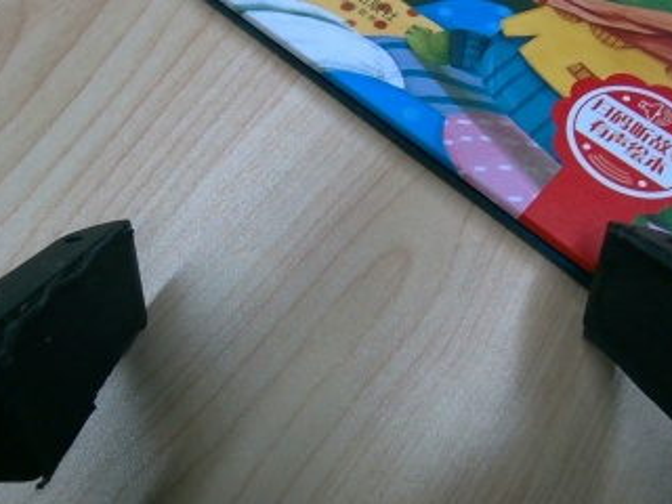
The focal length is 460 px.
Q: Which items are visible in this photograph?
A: An illustrated book, a wooden surface and two black gripper fingers.
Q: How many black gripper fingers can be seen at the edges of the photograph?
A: Two black gripper fingers can be seen.
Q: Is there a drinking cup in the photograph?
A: No, there is not.
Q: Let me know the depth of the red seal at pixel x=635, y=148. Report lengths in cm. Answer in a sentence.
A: Its depth is about 11.2 cm.
